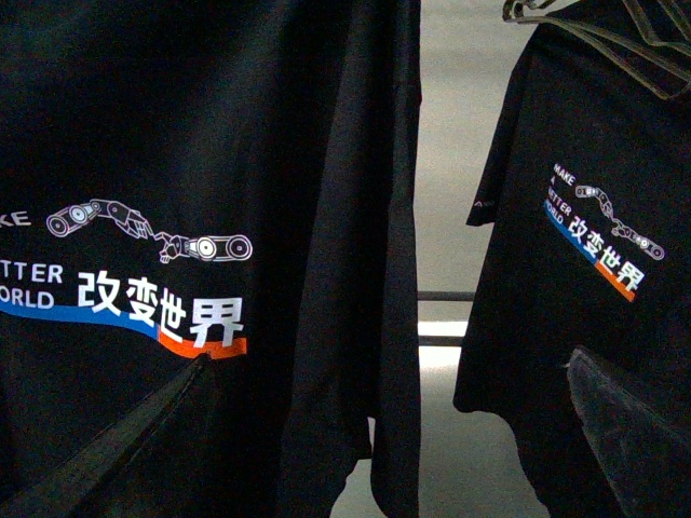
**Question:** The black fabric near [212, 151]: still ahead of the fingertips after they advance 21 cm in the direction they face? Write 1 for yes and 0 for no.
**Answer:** 0

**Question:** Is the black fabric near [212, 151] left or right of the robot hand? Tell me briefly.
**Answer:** Relative to the end effector, the black fabric near [212, 151] falls on the left.

